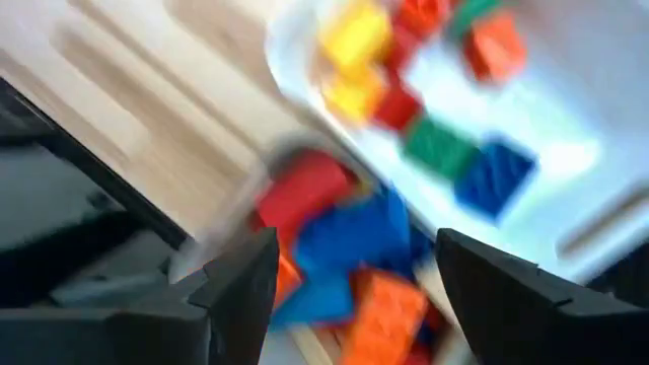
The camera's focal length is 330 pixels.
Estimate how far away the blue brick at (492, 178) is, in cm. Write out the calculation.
Actual size ≈ 4.5 cm
Edge pixels: (472, 206), (514, 149)
Apparent size = sqrt((514 - 472)^2 + (206 - 149)^2) = 71 px
Distance from the camera = focal length * actual size / apparent size = 330 * 4.5 / 71 = 20.9 cm
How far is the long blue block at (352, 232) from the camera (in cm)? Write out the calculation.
Actual size ≈ 6.8 cm
Edge pixels: (294, 250), (407, 217)
Apparent size = sqrt((407 - 294)^2 + (250 - 217)^2) = 118 px
Distance from the camera = focal length * actual size / apparent size = 330 * 6.8 / 118 = 19.0 cm
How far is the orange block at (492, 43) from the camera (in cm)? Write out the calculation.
Actual size ≈ 3.8 cm
Edge pixels: (480, 19), (509, 77)
Apparent size = sqrt((509 - 480)^2 + (77 - 19)^2) = 65 px
Distance from the camera = focal length * actual size / apparent size = 330 * 3.8 / 65 = 19.3 cm
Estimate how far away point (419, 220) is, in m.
0.194
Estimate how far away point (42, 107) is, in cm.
29.4
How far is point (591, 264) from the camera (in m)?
0.163
